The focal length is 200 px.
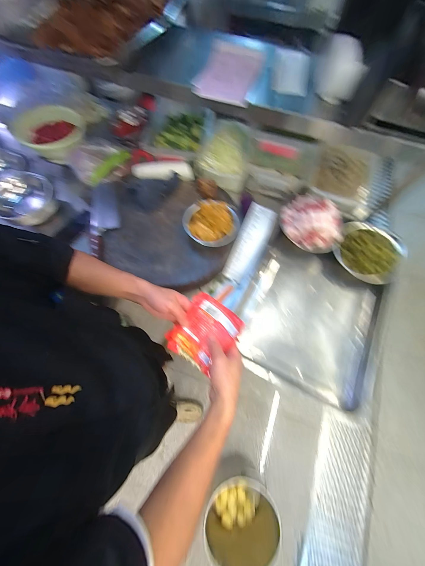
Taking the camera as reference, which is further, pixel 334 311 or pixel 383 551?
pixel 383 551

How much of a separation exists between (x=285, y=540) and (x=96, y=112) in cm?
241.4

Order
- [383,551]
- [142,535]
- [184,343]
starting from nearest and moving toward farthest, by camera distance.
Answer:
[142,535] → [184,343] → [383,551]

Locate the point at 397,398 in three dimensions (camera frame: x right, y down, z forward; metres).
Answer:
(1.314, 0.820, 1.443)

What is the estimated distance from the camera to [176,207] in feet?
2.237

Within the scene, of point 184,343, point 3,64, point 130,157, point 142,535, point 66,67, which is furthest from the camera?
point 3,64

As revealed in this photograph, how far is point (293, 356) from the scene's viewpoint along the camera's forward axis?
23.06 inches

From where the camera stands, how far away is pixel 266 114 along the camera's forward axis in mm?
559

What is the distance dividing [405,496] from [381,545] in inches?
12.13

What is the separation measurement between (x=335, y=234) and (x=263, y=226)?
22.3 cm

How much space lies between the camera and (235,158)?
2.482 ft

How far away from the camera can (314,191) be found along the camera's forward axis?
703 mm

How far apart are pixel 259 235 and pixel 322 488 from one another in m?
1.519

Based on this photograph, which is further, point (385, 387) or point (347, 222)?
point (385, 387)

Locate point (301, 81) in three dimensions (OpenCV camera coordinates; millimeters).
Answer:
(266, -602, 608)

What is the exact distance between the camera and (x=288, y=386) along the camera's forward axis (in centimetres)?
54.7

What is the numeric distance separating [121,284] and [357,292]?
691 mm

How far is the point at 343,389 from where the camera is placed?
0.543 meters

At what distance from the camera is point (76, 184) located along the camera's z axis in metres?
0.862

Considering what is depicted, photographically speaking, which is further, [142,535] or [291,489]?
[291,489]

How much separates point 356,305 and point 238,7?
2.521m

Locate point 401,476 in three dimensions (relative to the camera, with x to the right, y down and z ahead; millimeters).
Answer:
(1158, 1185, 1248)

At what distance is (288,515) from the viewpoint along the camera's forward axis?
1.176 m
